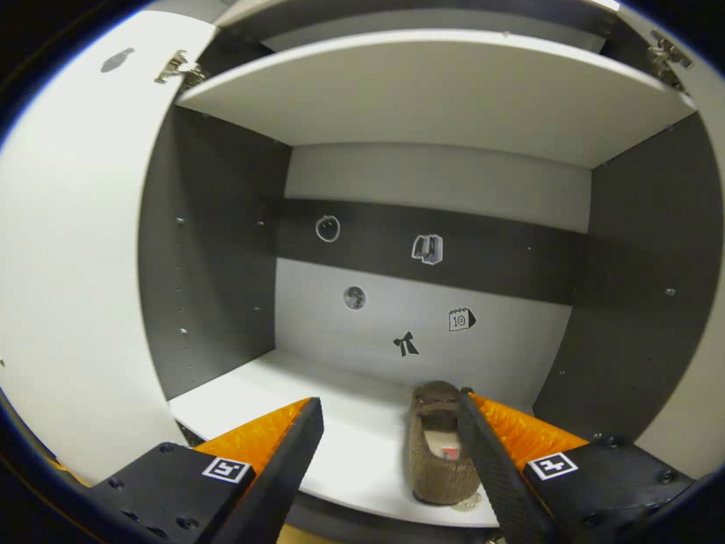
At which pixel can you see a shelf, and how far away, in centimetres?

(351, 446), 28 cm

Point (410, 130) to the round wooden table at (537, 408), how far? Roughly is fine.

I can't spot any round wooden table.

